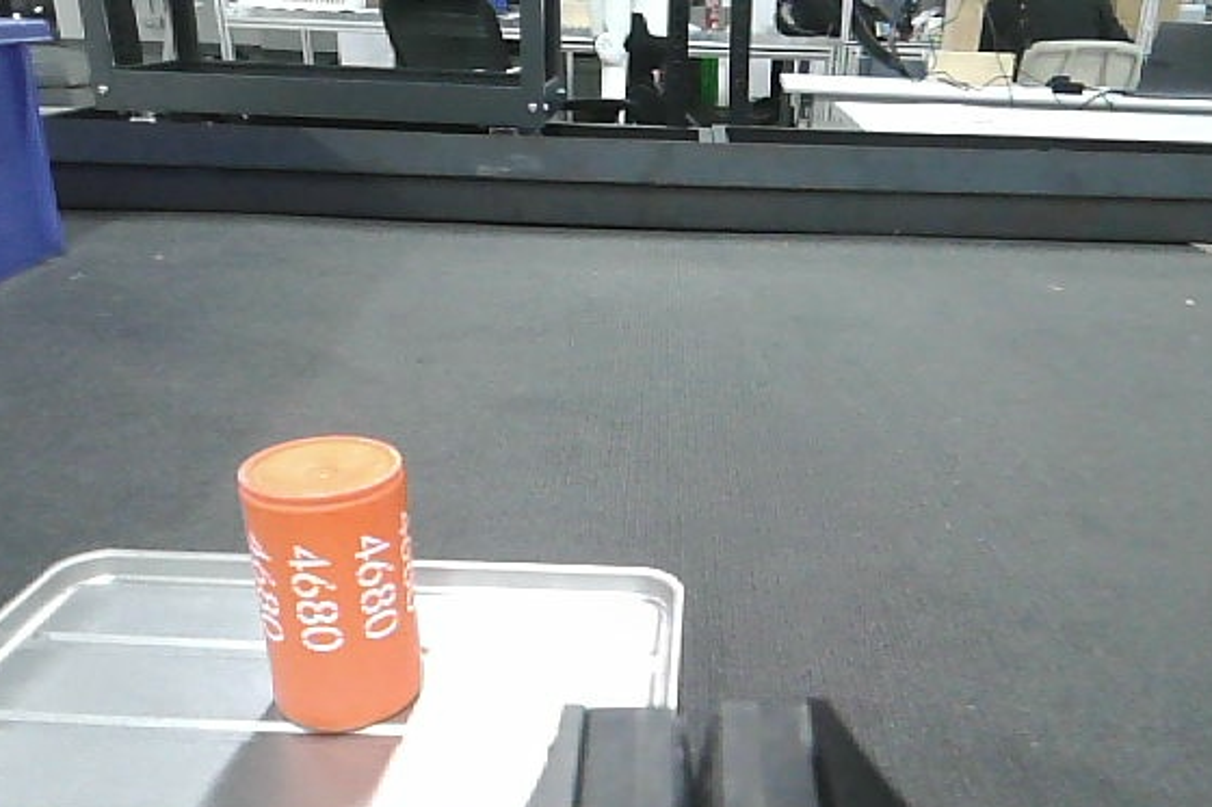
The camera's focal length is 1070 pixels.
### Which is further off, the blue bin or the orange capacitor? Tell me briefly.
I think the blue bin.

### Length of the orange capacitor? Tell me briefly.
91 mm.

